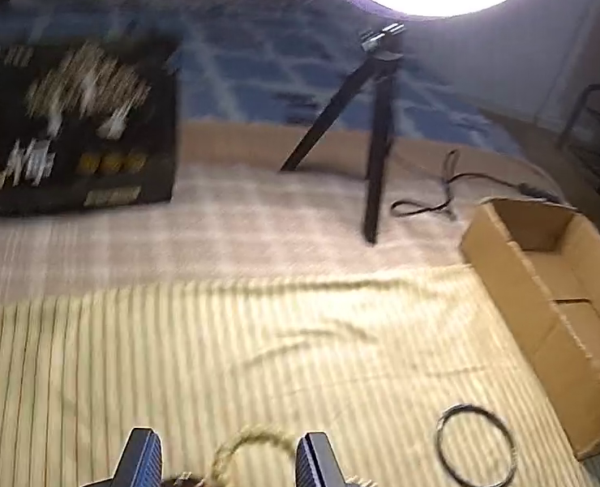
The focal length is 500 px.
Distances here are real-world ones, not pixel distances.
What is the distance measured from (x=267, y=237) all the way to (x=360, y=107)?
0.42 metres

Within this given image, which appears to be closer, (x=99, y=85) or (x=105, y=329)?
(x=105, y=329)

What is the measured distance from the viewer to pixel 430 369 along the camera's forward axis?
0.37 m

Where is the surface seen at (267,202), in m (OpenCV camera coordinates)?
(-0.031, -0.039, 0.478)

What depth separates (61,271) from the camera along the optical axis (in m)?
0.34

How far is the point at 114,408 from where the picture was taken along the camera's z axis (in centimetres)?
27.1

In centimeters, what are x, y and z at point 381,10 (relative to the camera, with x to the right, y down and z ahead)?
(7.5, -20.0, 39.4)

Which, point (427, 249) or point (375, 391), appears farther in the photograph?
point (427, 249)

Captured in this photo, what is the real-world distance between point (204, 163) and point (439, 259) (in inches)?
9.99

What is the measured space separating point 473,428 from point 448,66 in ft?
6.09

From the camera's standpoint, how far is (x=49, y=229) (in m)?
0.37

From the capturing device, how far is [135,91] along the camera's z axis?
14.80 inches

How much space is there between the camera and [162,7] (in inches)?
39.25

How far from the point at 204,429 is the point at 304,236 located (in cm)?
21.5

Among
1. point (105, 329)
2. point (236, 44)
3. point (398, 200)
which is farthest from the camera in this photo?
point (236, 44)

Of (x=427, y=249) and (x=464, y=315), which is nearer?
(x=464, y=315)

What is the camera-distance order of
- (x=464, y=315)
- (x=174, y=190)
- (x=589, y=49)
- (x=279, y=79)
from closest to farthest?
(x=464, y=315) < (x=174, y=190) < (x=279, y=79) < (x=589, y=49)

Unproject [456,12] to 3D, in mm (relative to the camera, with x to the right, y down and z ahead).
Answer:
(145, -210, 402)

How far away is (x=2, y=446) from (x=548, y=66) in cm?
237.9

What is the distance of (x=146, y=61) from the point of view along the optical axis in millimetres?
367

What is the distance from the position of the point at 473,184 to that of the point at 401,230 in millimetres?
197

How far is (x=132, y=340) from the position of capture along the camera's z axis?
0.31 m

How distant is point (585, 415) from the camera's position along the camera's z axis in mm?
333
